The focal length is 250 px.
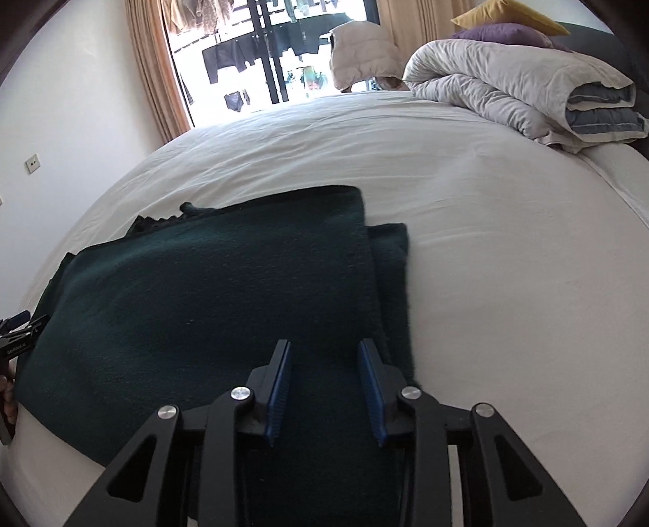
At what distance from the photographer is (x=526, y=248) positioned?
0.17 metres

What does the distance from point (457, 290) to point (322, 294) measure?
0.09 meters

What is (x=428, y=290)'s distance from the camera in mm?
158

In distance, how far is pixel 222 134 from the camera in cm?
69.3

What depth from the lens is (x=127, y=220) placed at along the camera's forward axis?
0.34 meters

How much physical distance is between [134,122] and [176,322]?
2.39 meters

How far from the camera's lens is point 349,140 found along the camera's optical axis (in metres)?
0.40

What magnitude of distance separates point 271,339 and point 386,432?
84 mm

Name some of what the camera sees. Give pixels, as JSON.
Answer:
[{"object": "rolled grey duvet", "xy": [508, 85]}, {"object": "curtained balcony door", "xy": [274, 57]}]

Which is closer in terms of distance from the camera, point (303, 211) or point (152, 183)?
point (303, 211)

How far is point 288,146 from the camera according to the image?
1.374ft

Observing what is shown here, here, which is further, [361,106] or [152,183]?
[361,106]

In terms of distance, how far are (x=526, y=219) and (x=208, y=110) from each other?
12.308 feet

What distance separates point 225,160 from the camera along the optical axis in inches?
17.14

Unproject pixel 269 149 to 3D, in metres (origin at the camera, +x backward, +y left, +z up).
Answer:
(-0.429, 0.102, 0.214)

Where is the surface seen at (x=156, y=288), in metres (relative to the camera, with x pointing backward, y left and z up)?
(-0.171, 0.136, -0.018)

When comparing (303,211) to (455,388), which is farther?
(303,211)

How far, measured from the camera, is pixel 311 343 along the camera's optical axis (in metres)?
0.12
